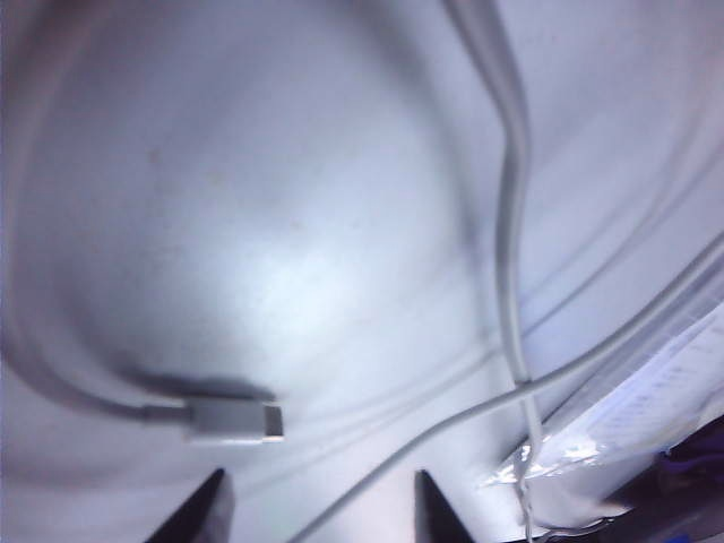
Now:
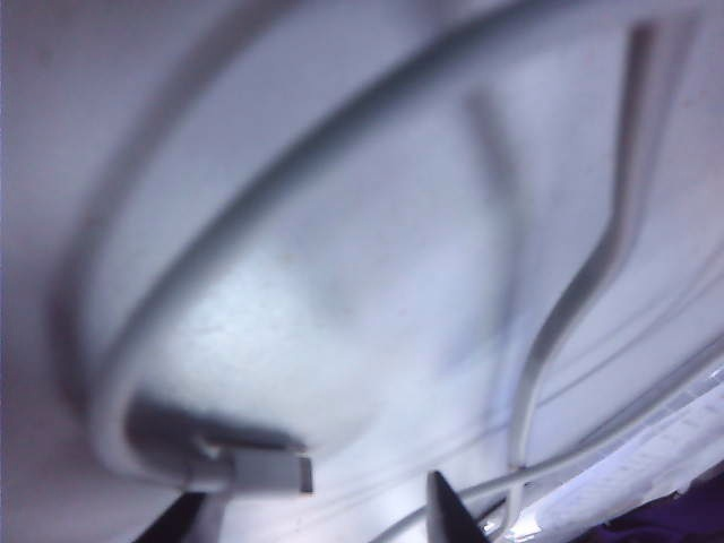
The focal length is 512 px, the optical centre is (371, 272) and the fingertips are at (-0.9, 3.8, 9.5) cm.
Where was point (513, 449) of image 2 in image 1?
[514, 368]
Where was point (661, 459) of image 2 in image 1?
[698, 373]
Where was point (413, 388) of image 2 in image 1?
[387, 309]
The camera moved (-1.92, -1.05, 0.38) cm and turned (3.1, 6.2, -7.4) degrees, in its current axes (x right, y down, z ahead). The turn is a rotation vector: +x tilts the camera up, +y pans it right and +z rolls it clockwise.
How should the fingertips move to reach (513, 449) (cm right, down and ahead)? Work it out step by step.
In image 1: (514, 368)
Lens distortion: small
With the camera's turn undone = (514, 368) rotated by (-3.1, -6.2, 7.4) degrees = (442, 408)
Parallax in x = 442 - 513 = -71 px
Pixels from centre = 442 - 371 = 71 px
Depth = (focal length * move right - pixels from centre * move ahead) / parallax = (512 * (-1.92) - 71 * 0.38) / (-71) = (-983.04 - 26.98) / (-71) = -1010.02 / (-71) = 14.2 cm
Right of the camera = (x - centre x) * depth / focal length = (513 - 371) * 14.2 / 512 = 3.9 cm
Down from the camera = (y - centre y) * depth / focal length = (449 - 272) * 14.2 / 512 = 4.9 cm
From the fingertips = (right, down, depth) - fingertips = (3.9, 4.9, 14.2) - (-0.9, 3.8, 9.5) = (4.8, 1.1, 4.7) cm
Between the fingers? no
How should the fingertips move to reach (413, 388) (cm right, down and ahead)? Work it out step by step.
In image 1: (387, 309)
Lens distortion: small
With the camera's turn undone = (387, 309) rotated by (-3.1, -6.2, 7.4) degrees = (325, 335)
Parallax in x = 325 - 413 = -88 px
Pixels from centre = 325 - 371 = -46 px
Depth = (focal length * move right - pixels from centre * move ahead) / parallax = (512 * (-1.92) - (-46) * 0.38) / (-88) = (-983.04 - (-17.48)) / (-88) = -965.56 / (-88) = 11.0 cm
Right of the camera = (x - centre x) * depth / focal length = (413 - 371) * 11.0 / 512 = 0.9 cm
Down from the camera = (y - centre y) * depth / focal length = (388 - 272) * 11.0 / 512 = 2.5 cm
From the fingertips = (right, down, depth) - fingertips = (0.9, 2.5, 11.0) - (-0.9, 3.8, 9.5) = (1.8, -1.3, 1.5) cm
Between the fingers? no
